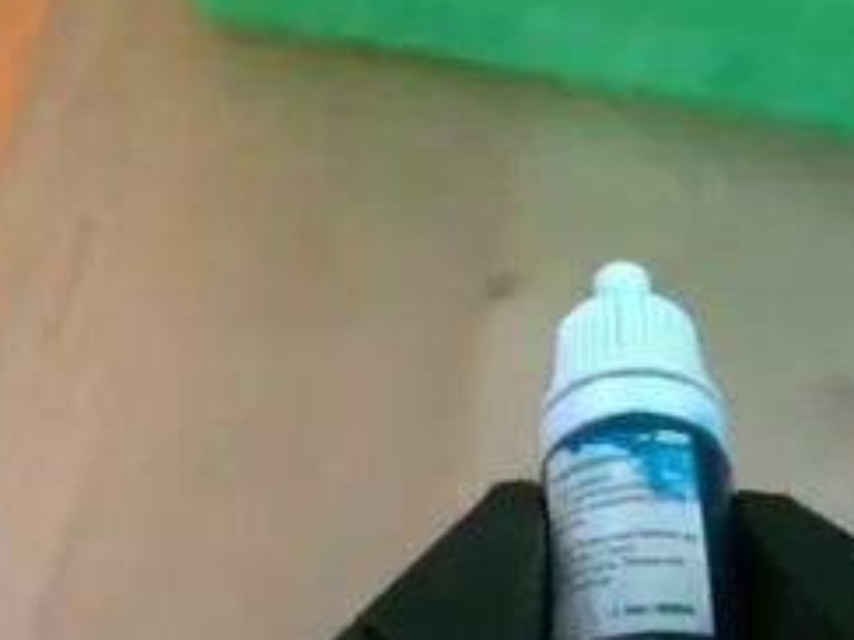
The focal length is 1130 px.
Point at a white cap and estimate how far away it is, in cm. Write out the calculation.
Position in the image: (628, 351)
Opposite edges: (558, 357), (701, 352)
Size in pixels = sqrt((701 - 558)^2 + (357 - 352)^2) = 143 px
Physical size ≈ 1.4 cm
Depth = focal length * physical size / size in pixels = 1130 * 1.4 / 143 = 11.1 cm
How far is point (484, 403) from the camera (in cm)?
15.0
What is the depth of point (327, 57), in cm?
17.4
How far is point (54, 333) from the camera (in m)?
0.150
